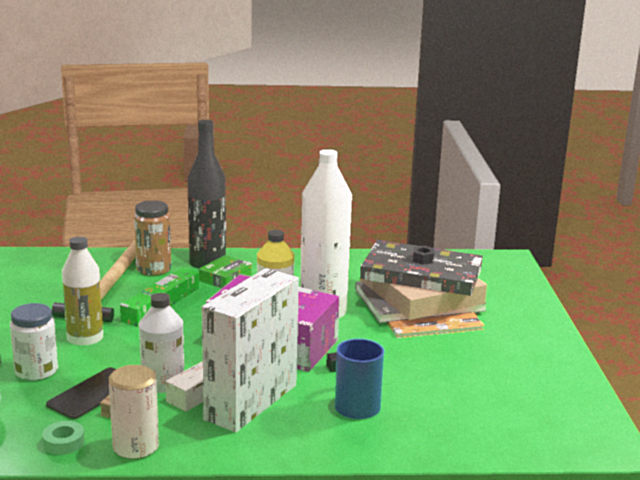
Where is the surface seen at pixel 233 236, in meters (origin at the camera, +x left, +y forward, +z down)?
(0.339, 3.953, -0.014)

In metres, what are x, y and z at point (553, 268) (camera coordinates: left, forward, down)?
(-0.869, 3.760, 0.106)

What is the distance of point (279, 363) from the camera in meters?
1.585

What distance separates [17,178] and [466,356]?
3.205m

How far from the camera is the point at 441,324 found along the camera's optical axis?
72.56 inches

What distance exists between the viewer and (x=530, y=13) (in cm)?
339.3

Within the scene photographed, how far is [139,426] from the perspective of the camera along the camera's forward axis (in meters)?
1.428

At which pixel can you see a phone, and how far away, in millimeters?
(82,395), 1589 millimeters

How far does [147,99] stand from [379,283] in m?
1.328

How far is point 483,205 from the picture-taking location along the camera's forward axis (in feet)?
8.362

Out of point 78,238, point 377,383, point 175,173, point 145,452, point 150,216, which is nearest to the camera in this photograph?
point 145,452

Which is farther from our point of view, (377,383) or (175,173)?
(175,173)

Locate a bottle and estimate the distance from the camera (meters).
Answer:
(82, 295), 1.717 meters

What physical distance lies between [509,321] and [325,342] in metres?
0.374

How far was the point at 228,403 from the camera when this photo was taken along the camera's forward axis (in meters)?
1.508

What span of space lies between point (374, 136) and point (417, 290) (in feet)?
11.327

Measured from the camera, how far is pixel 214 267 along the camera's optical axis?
6.559ft

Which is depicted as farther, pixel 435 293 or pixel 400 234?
pixel 400 234

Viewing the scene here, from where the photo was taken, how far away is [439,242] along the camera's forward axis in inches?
122.13
